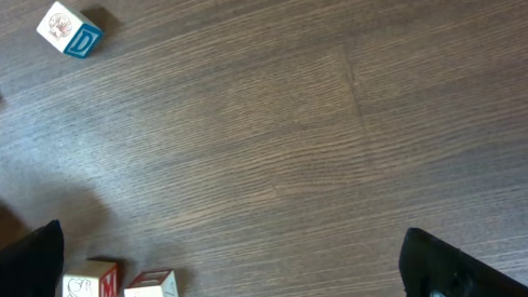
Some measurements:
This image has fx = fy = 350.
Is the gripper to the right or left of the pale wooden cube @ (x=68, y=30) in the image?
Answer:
right
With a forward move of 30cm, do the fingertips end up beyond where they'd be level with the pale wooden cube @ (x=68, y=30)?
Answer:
yes
